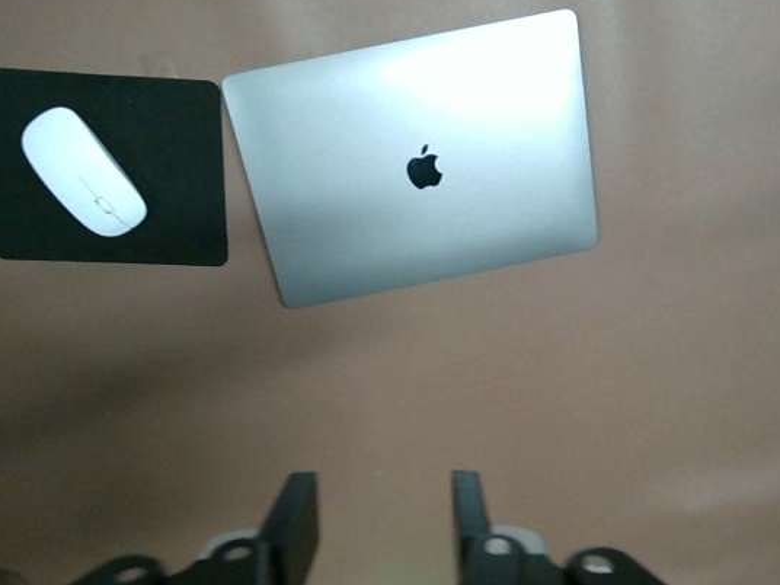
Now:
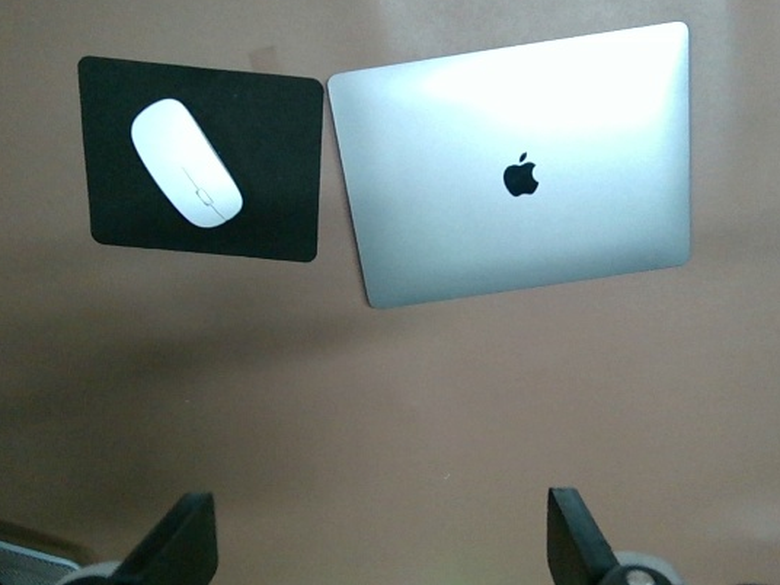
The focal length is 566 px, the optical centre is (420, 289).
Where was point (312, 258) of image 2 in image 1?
[223, 261]
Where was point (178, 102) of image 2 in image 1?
[69, 110]
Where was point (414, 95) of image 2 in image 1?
[310, 93]
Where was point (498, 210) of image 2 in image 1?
[405, 203]
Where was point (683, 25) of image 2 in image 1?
[571, 12]
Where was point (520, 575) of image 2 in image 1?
hidden
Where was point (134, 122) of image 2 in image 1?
[25, 133]
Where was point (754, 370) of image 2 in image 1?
[671, 347]
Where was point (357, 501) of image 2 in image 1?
hidden
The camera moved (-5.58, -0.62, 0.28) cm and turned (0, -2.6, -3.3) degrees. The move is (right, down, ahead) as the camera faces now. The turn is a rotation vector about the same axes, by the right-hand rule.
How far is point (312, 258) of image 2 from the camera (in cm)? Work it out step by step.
Match in image 1: (223, 261)
Lens distortion: small
Without the rotation = (223, 261) rotated by (0, 2.6, 3.3) degrees = (253, 251)
Disparity in x = 253 − 312 = -59 px
Pixels from centre = 253 − 420 = -167 px
Depth = (focal length × move right − pixels from centre × move ahead) ÷ disparity = (566 × (-5.58) − (-167) × 0.28) ÷ (-59) = (-3158.28 − (-46.76)) ÷ (-59) = -3111.52 ÷ (-59) = 52.7 cm
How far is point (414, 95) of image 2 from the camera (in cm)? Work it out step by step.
Match in image 1: (310, 93)
Lens distortion: small
Without the rotation = (310, 93) rotated by (0, 2.6, 3.3) degrees = (348, 89)
Disparity in x = 348 − 414 = -66 px
Pixels from centre = 348 − 420 = -72 px
Depth = (focal length × move right − pixels from centre × move ahead) ÷ disparity = (566 × (-5.58) − (-72) × 0.28) ÷ (-66) = (-3158.28 − (-20.16)) ÷ (-66) = -3138.12 ÷ (-66) = 47.5 cm
